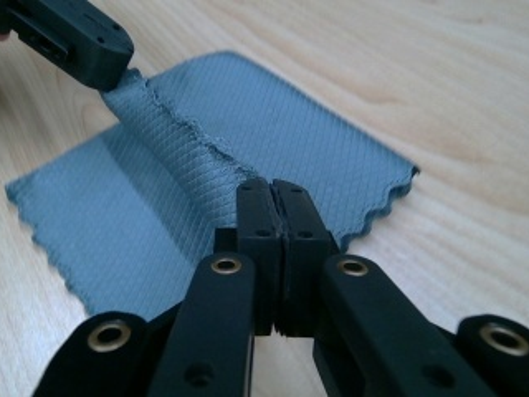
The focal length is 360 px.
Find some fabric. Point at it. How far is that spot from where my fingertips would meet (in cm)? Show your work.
Where the fingertips would meet: at (267, 219), depth: about 11.2 cm
Fabric: at (126, 202), depth: about 15.7 cm
Ahead = object depth - fingertip depth = 15.7 - 11.2 = 4.5 cm
Right of the fingertips: about -5.8 cm
Down from the fingertips: about -0.5 cm
Straight-line distance = sqrt(ahead^2 + right^2 + down^2) = sqrt(4.5^2 + (-5.8)^2 + (-0.5)^2) = 7.4 cm
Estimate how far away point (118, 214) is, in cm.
15.4
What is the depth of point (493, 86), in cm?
18.7
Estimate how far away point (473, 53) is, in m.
0.203
